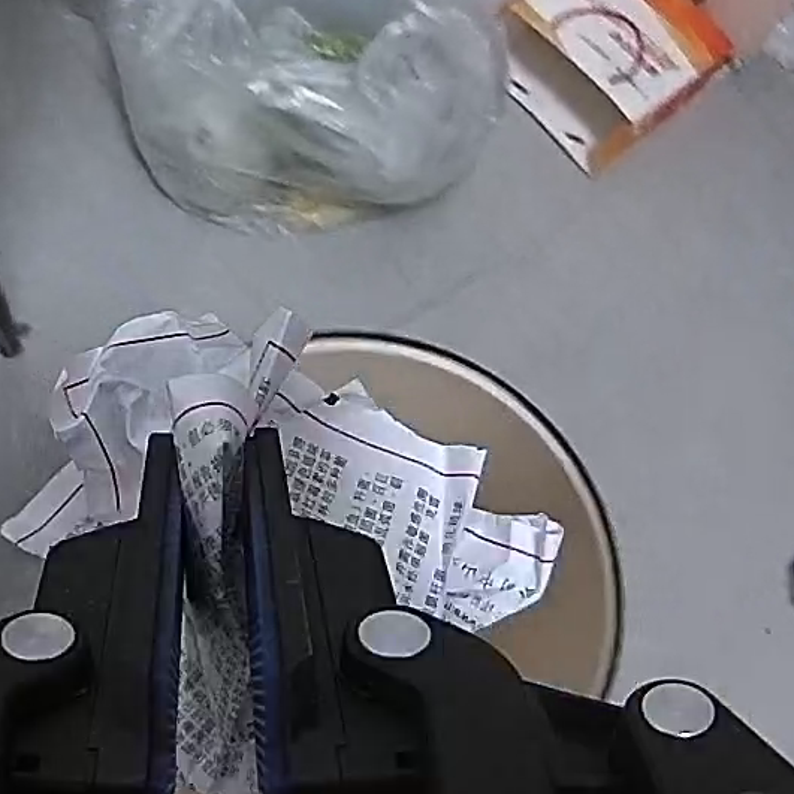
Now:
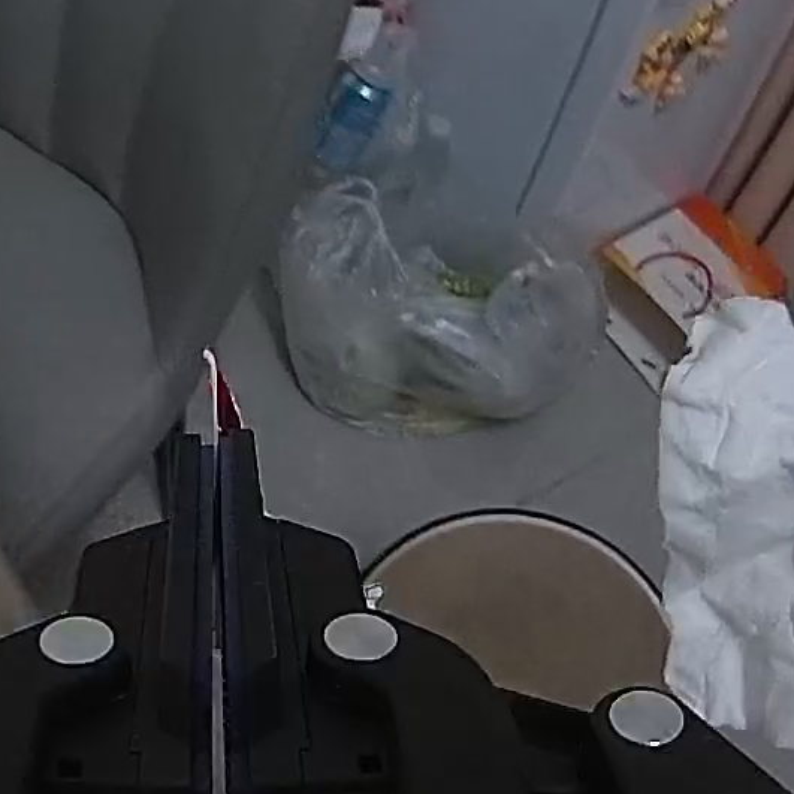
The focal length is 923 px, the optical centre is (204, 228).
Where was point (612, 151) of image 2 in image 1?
out of view
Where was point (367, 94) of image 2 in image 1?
out of view
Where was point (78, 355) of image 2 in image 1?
out of view
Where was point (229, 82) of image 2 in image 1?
out of view
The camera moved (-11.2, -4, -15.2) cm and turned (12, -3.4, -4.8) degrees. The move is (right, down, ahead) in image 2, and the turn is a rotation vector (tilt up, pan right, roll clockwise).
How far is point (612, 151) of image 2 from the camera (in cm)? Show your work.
Match in image 1: out of view, so can't triangulate
Depth by eye ~ 100.4 cm
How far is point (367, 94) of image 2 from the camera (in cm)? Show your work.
Match in image 1: out of view, so can't triangulate
Depth by eye ~ 98.6 cm
